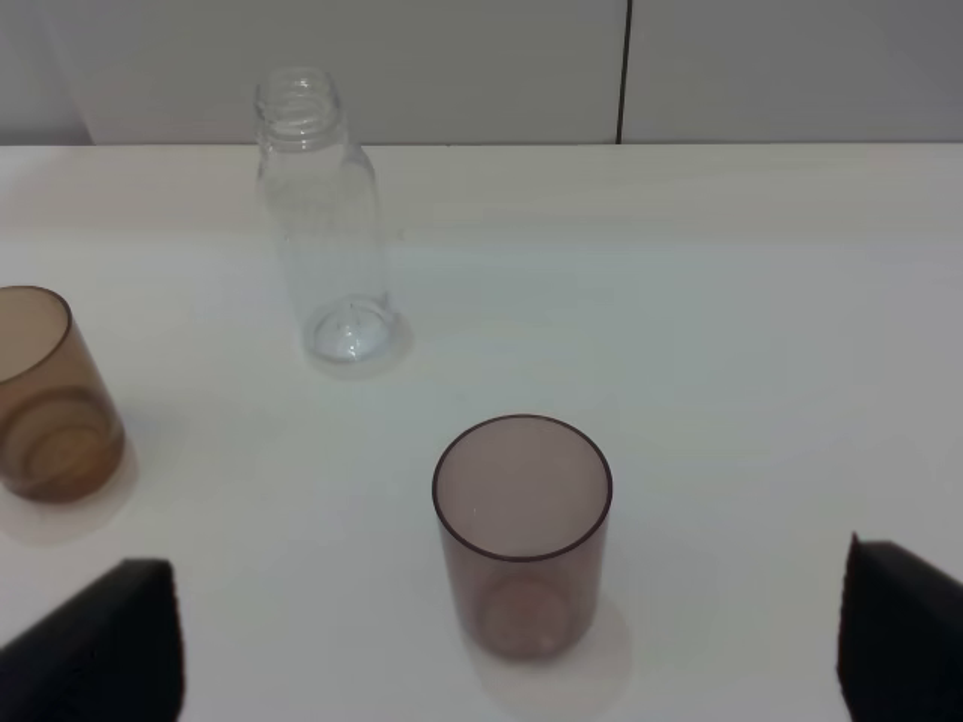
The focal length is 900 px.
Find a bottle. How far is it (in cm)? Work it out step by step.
Pixel: (316, 176)
Edge pixels: (277, 227), (377, 198)
Size in the image = sqrt((377 - 277)**2 + (227 - 198)**2) = 104 px
Physical size ~ 5.2 cm
Distance = focal length * physical size / size in the image = 900 * 5.2 / 104 = 45.0 cm
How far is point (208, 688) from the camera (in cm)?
38.4
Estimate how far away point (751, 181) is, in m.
0.625
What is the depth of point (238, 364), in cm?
52.0
